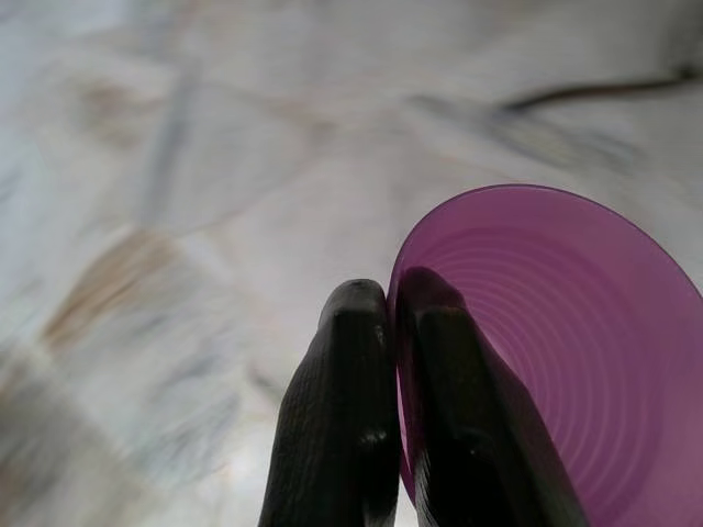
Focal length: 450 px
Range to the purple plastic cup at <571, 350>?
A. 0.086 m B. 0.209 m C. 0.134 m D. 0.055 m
C
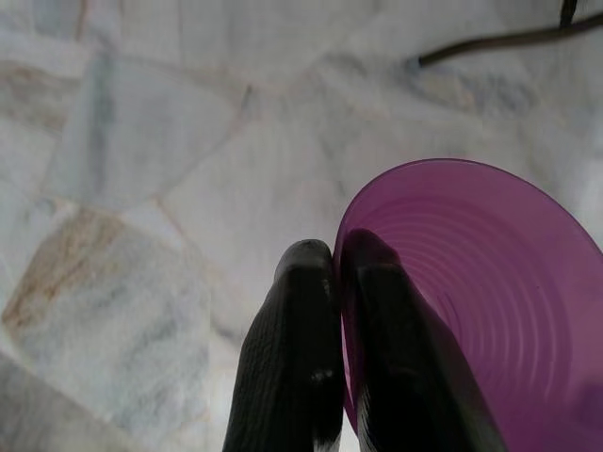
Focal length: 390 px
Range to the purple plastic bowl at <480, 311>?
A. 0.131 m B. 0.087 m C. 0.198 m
A
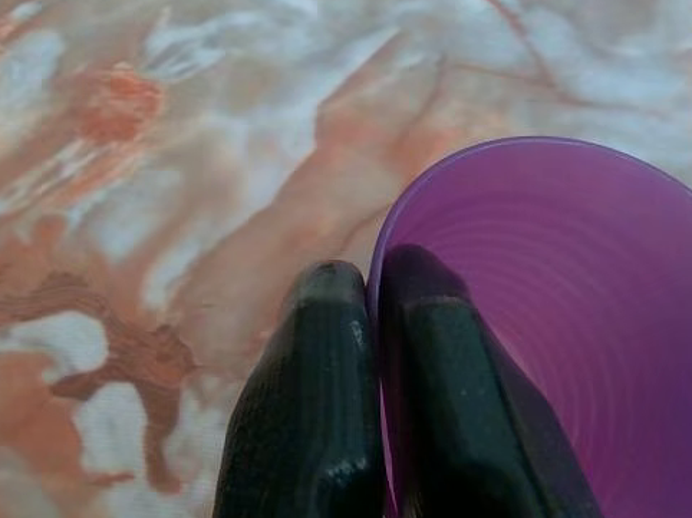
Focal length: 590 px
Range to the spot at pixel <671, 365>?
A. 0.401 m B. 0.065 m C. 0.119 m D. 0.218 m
C
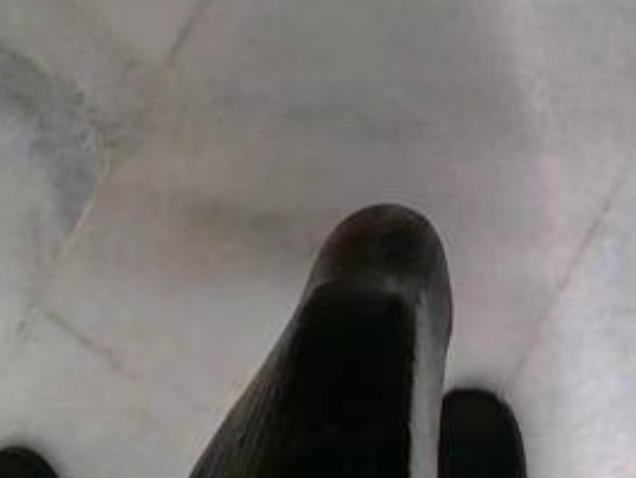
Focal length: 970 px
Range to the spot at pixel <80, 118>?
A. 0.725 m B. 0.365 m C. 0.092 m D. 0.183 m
A
